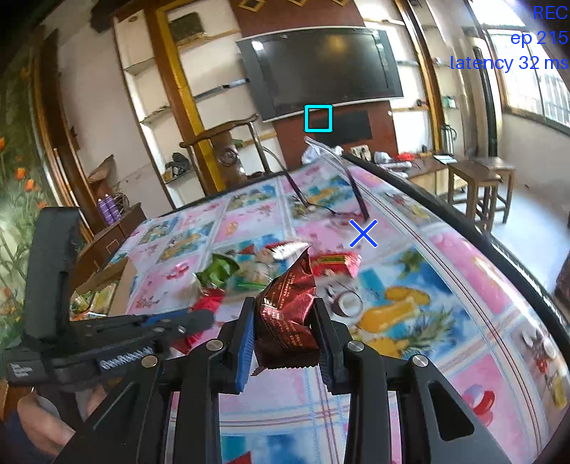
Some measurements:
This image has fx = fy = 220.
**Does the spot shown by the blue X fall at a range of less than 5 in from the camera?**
Nope.

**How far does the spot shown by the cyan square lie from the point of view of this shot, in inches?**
57.4 in.

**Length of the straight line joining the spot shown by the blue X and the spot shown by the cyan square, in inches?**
60.3 in.

